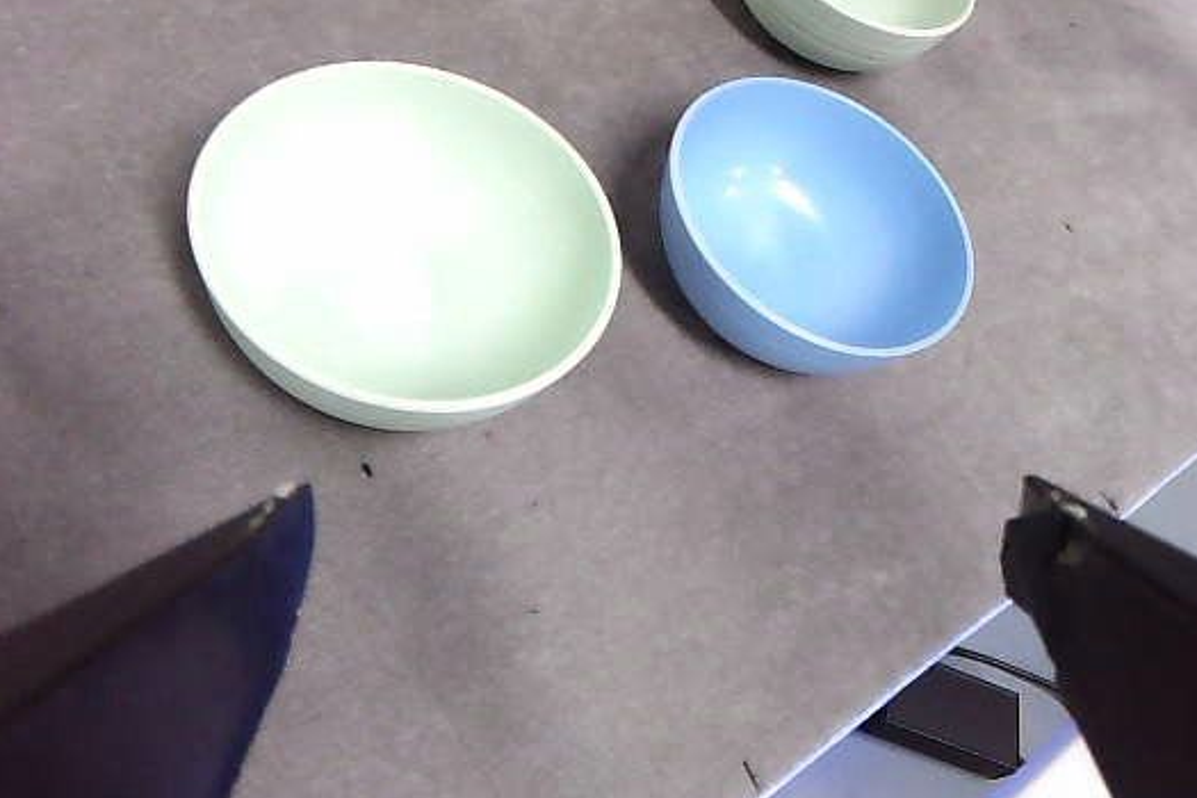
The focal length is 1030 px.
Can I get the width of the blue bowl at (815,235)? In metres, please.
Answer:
0.132 metres
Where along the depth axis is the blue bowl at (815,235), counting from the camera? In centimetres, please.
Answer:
46.5 centimetres
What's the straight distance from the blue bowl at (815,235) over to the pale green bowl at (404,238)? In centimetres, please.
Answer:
18.3 centimetres
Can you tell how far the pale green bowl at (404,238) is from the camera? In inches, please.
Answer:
15.1 inches
